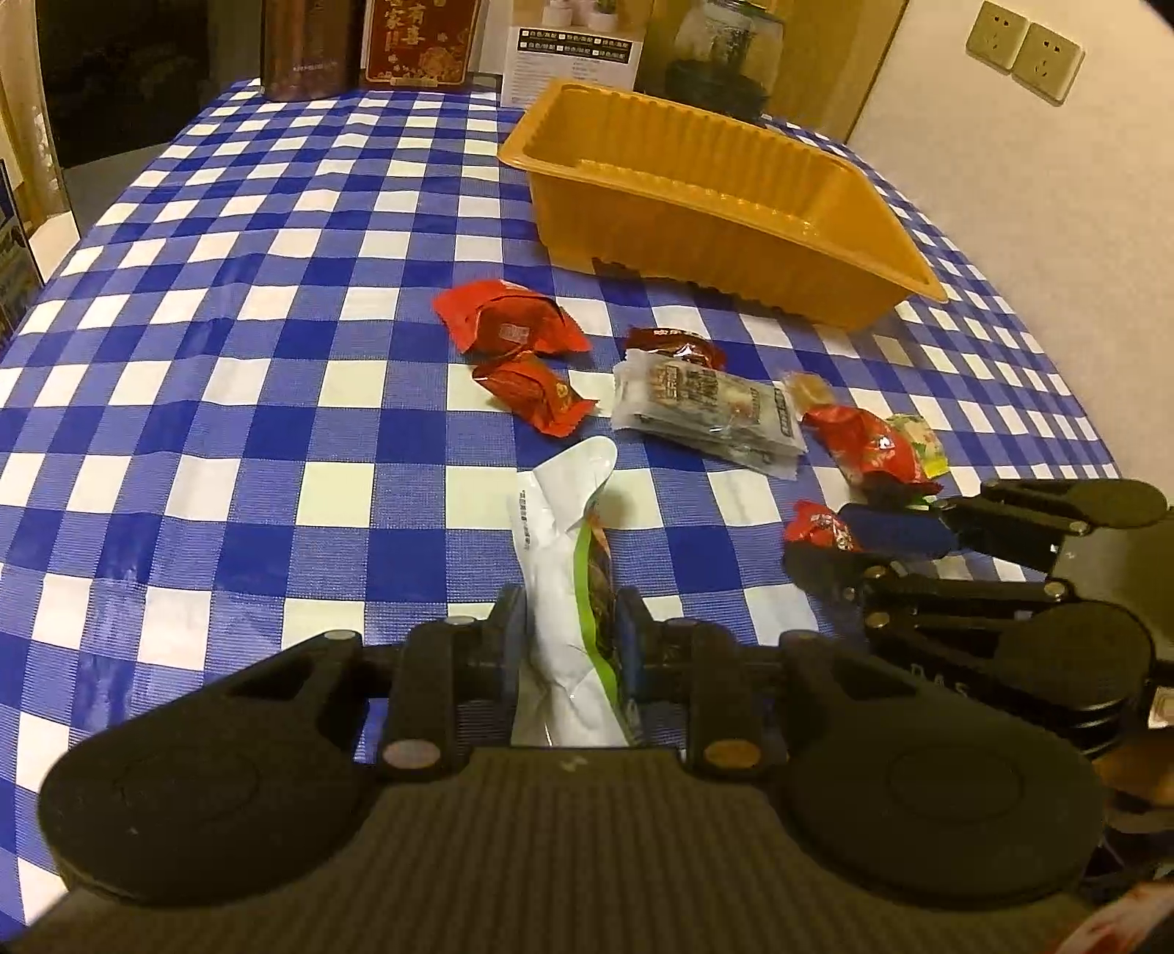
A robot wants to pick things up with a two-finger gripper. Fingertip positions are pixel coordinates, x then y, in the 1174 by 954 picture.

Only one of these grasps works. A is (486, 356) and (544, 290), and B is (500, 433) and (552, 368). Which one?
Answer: B

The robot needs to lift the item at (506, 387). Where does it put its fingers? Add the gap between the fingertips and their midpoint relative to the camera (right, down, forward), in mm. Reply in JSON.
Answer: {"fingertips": [[475, 443], [574, 361]], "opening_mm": 68, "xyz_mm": [-18, -28, 231]}

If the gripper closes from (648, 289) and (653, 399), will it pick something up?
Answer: No

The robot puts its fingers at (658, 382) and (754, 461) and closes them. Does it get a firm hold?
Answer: No

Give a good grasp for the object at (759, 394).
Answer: [[732, 367], [745, 503]]

